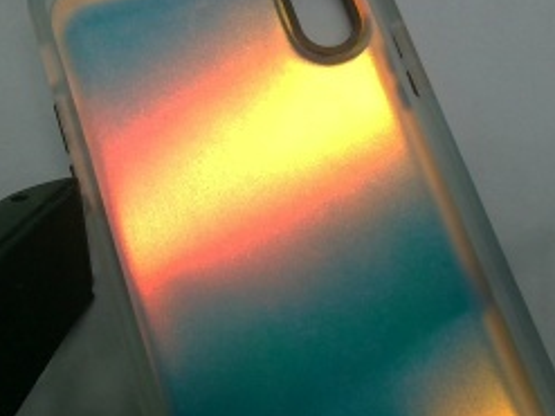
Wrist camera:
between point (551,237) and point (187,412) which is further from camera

point (551,237)

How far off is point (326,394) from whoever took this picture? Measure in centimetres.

8.4

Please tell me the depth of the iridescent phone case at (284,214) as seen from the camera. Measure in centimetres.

10.3

